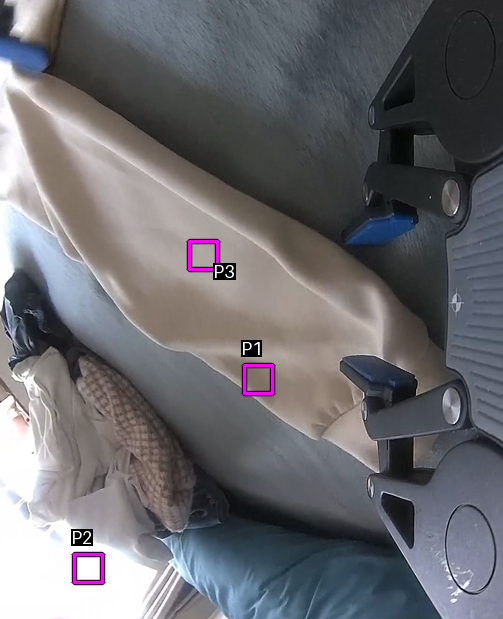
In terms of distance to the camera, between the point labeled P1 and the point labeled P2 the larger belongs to the point labeled P2.
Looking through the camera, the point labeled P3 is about 18.7 cm away.
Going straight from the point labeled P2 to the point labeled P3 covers 192.5 cm.
